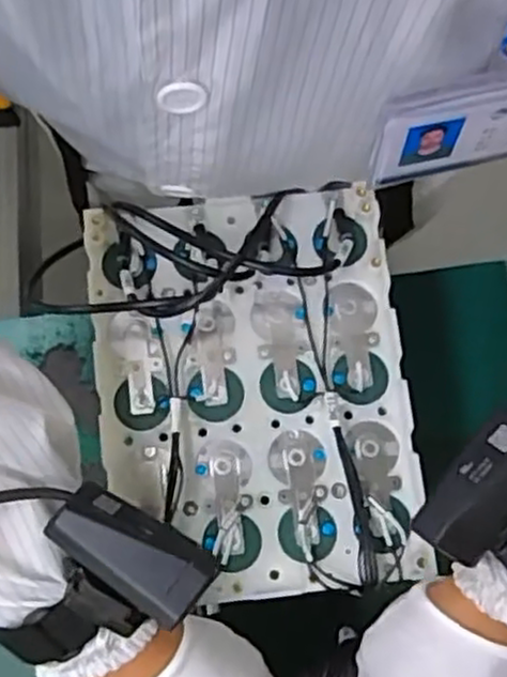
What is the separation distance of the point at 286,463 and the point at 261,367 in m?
0.06

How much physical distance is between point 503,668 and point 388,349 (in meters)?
0.18

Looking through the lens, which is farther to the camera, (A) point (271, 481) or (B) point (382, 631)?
(A) point (271, 481)

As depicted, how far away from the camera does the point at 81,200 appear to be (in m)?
0.70

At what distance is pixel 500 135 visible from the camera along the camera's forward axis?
36.1cm

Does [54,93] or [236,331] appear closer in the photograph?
[54,93]

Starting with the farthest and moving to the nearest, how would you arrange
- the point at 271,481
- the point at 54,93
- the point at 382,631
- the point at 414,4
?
the point at 271,481 > the point at 382,631 > the point at 54,93 > the point at 414,4

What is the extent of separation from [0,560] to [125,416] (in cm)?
13.6

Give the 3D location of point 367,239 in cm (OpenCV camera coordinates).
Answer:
(6.9, -5.9, 47.1)

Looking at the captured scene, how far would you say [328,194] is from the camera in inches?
18.89

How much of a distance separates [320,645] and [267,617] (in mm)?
36

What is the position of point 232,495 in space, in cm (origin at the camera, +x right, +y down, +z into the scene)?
(-1.2, 9.0, 43.4)

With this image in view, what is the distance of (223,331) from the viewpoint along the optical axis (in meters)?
0.46

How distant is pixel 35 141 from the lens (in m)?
1.14

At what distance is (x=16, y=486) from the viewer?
0.33m

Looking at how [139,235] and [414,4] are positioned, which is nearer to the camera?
[414,4]

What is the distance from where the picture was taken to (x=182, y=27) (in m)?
0.28

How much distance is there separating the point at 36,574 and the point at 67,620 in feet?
0.09

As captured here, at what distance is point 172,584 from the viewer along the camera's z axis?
1.045ft

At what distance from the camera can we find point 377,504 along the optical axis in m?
0.43

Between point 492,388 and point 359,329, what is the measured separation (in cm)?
19.4

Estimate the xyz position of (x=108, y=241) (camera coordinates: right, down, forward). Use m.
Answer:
(-0.087, -0.057, 0.471)

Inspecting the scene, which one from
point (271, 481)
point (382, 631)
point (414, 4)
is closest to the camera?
point (414, 4)
